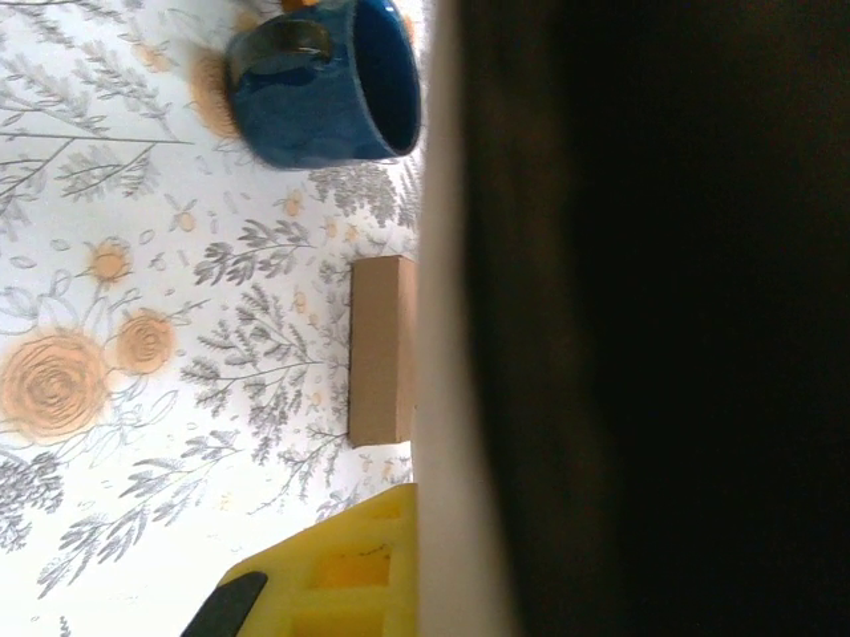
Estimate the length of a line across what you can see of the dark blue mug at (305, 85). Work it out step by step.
Physical span ≈ 11.4 cm
Edges: (229, 97), (416, 70)
Apparent span = √((416 − 229)² + (97 − 70)²) = 189 px
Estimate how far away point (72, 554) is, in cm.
19.9
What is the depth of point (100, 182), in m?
0.216
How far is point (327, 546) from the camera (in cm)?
7.0
